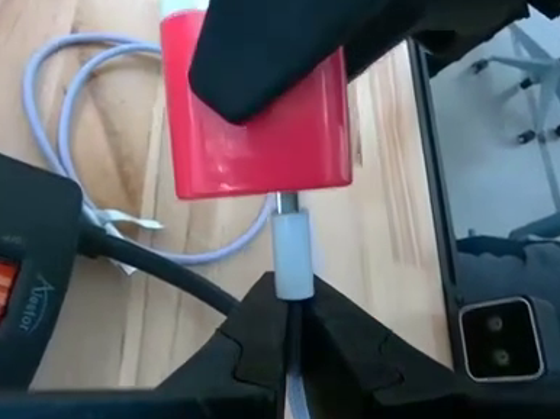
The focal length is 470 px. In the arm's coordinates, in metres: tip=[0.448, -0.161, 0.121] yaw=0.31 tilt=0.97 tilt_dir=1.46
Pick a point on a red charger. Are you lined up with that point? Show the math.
Red charger: pixel (280, 154)
Spot straight below the gripper: (138, 365)
Gap right in the picture ≈ -0.027 m (measured parallel to the ground, though from here the point appears right of the landing spot)
Gap up in the picture ≈ 0.009 m
Picture right, in the arm's axes = (cos(yaw), sin(yaw)) = (cos(0.31), sin(0.31)) = (0.952, 0.305)
Picture up, in the arm's axes = (-sin(yaw), cos(yaw)) = (-0.305, 0.952)
Move = gap right · picture right + gap up · picture up = -0.027 · (0.952, 0.305) + 0.009 · (-0.305, 0.952) = (-0.028, 0.000) m
Target = tip + move = (0.448, -0.161) + (-0.028, 0.000) = (0.420, -0.161) m
Length of the move = √((-0.028)² + 0.000²) = 0.028 m
Lined up (within 0.02 m)? 0.028 ≥ 0.02, so no
